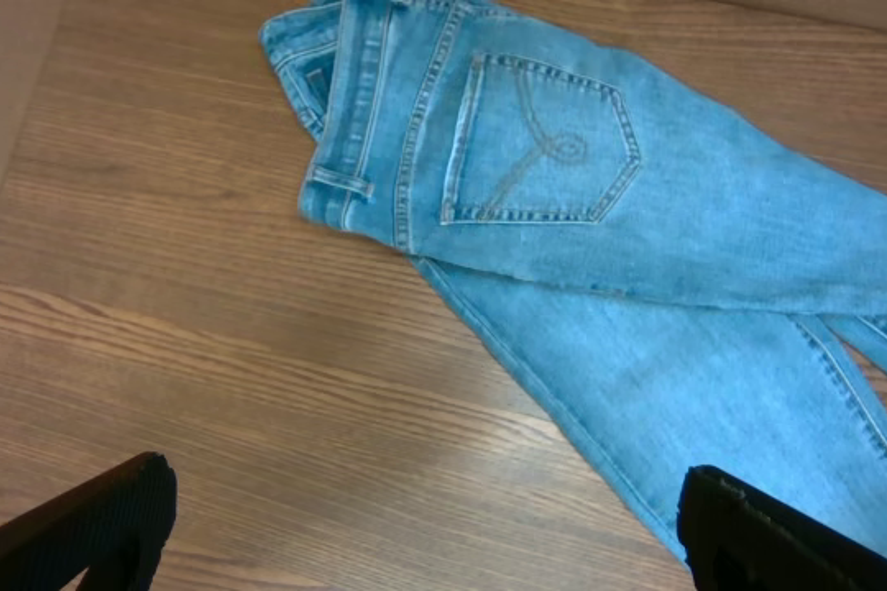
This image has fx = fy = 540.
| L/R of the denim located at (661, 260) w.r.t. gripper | right |
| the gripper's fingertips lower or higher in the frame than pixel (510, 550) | higher |
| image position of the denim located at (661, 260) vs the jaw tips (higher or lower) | higher |
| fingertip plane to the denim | 0.308 m |
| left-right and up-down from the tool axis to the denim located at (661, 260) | right: 0.176 m and down: 0.082 m |
